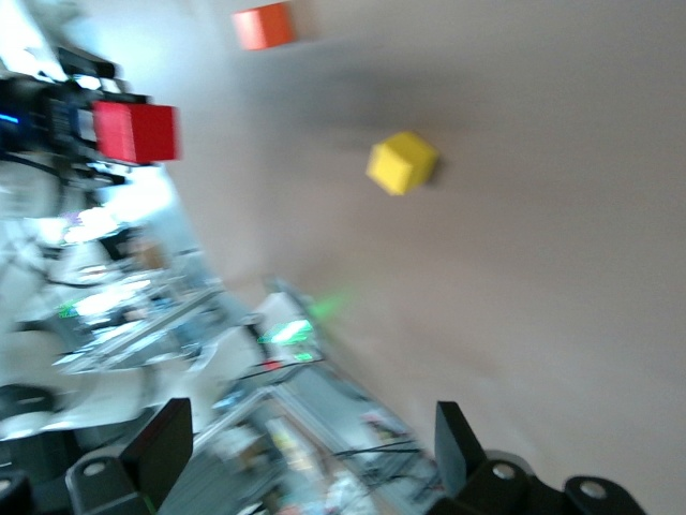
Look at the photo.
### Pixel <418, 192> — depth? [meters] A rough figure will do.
0.54

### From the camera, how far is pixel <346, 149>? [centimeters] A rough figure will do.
61

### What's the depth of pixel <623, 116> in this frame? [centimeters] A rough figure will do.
32

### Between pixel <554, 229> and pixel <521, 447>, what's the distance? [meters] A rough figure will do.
0.41

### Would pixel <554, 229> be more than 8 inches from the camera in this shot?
Yep.

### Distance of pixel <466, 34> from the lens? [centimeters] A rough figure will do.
39

